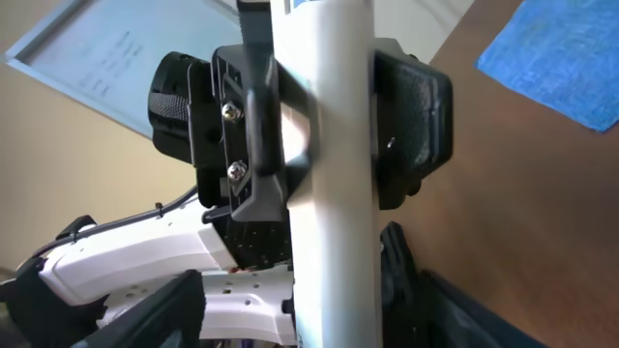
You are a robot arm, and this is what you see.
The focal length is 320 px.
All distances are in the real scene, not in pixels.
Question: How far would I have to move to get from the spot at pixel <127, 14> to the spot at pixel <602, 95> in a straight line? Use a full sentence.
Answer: The distance of the spot at pixel <127, 14> from the spot at pixel <602, 95> is about 153.6 cm.

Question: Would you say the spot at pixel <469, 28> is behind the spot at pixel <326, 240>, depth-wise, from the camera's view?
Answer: Yes.

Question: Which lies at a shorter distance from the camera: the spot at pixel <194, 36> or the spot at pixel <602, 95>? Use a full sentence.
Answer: Between the spot at pixel <194, 36> and the spot at pixel <602, 95>, the one that comes first in depth is the spot at pixel <602, 95>.

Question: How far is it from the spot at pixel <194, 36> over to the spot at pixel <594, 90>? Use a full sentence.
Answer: The real-world distance between the spot at pixel <194, 36> and the spot at pixel <594, 90> is approximately 139.5 cm.

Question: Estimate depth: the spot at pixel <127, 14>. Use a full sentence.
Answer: The spot at pixel <127, 14> has a depth from the camera of 128.8 cm.

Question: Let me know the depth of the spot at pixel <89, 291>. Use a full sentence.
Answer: The camera is separated from the spot at pixel <89, 291> by 28.3 cm.

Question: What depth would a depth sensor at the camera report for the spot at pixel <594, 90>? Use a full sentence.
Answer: Judging by eye, the spot at pixel <594, 90> is 31.8 cm from the camera.

